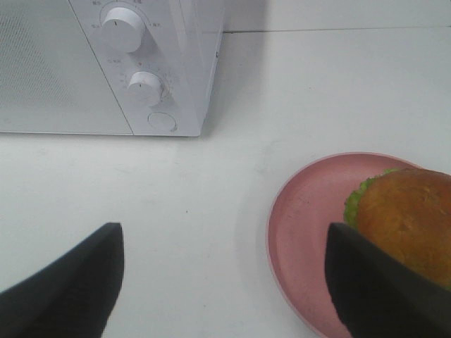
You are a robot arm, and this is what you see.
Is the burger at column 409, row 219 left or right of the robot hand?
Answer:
right
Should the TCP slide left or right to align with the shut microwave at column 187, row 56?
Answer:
left
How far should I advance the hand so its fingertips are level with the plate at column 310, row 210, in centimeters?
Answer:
about 24.0 centimeters
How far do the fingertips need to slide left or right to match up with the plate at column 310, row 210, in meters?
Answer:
right 0.099 meters
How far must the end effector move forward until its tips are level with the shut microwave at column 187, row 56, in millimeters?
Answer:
about 288 millimeters
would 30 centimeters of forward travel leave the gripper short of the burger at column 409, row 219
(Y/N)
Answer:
N
